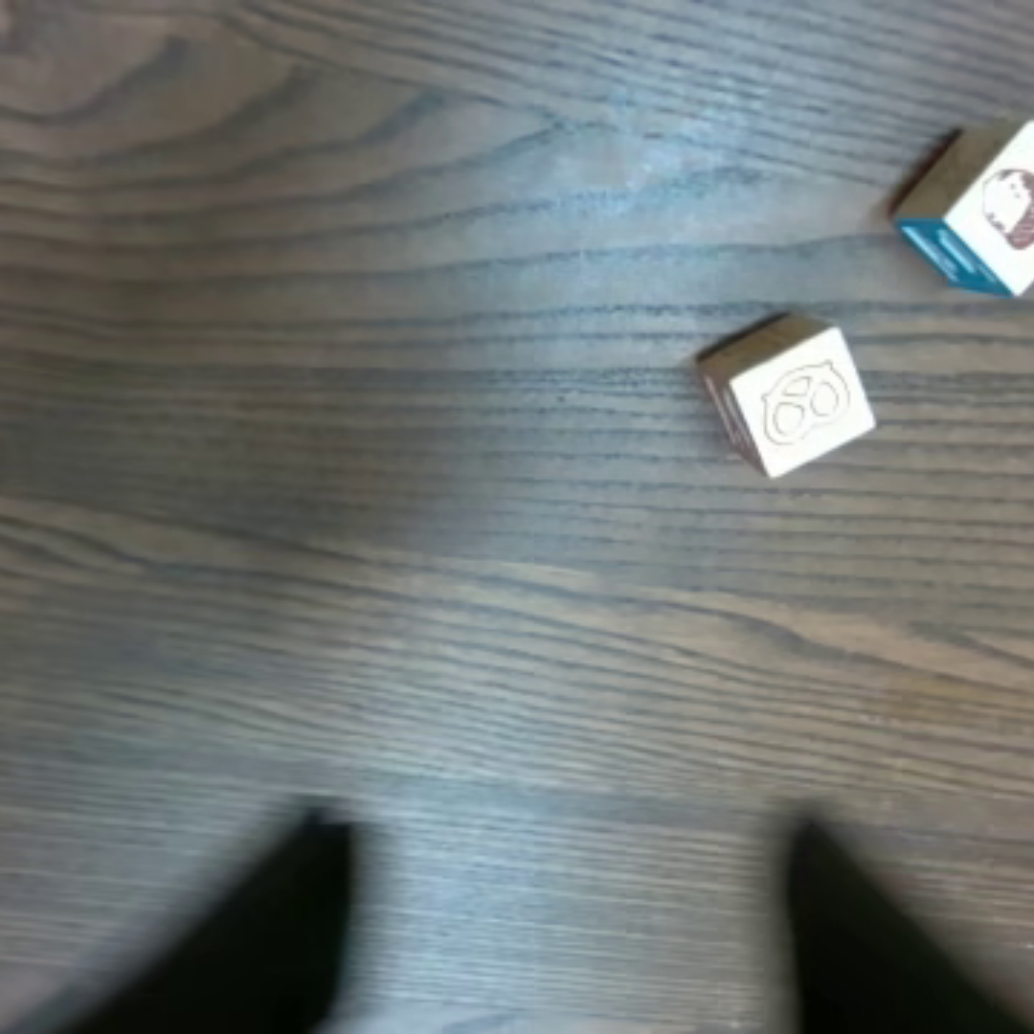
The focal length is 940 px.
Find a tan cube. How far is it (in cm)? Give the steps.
Location: (779, 377)
Edges: (759, 332), (820, 455)
Apparent size = sqrt((820 - 759)**2 + (455 - 332)**2) = 137 px
Real size ~ 3.6 cm
Depth = focal length * real size / apparent size = 940 * 3.6 / 137 = 24.7 cm
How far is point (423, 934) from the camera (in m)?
0.308
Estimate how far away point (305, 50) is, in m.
0.226
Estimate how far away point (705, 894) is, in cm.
31.7
